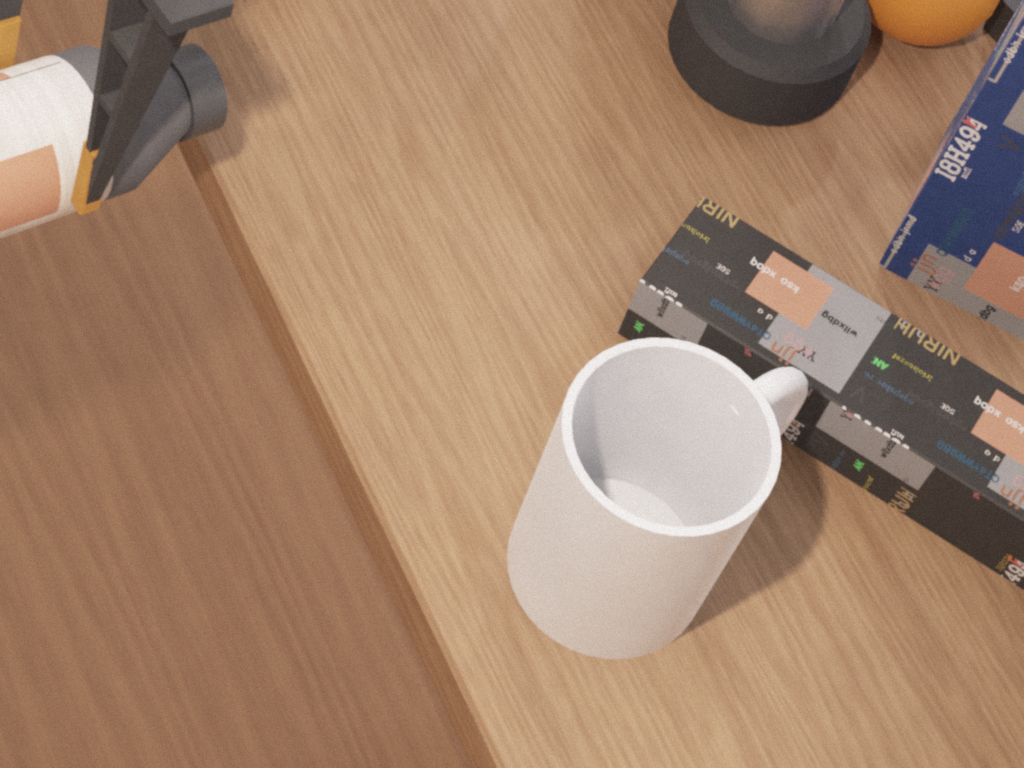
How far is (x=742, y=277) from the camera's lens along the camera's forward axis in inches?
31.42

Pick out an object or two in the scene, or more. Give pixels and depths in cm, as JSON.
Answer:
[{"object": "mug", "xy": [659, 467], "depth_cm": 77.1}]

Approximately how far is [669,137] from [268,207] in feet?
0.534

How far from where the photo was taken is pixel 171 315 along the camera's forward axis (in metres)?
1.644

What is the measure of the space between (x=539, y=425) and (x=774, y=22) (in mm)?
186

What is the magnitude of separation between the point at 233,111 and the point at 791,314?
22.4 cm

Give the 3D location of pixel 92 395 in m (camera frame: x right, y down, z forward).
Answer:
(-0.302, 0.008, 1.600)

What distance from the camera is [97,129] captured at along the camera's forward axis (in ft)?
2.180

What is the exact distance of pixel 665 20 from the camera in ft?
2.959

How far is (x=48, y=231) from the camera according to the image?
5.451 ft

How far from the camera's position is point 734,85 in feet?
2.833

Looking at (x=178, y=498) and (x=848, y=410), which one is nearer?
(x=848, y=410)

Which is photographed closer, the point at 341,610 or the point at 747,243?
the point at 747,243

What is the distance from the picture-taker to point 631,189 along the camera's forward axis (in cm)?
85.6

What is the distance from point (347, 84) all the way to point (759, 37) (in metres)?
0.160

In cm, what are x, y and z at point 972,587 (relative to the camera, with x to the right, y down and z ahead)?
(16.5, 7.3, 79.5)

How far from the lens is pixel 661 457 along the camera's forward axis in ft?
2.510
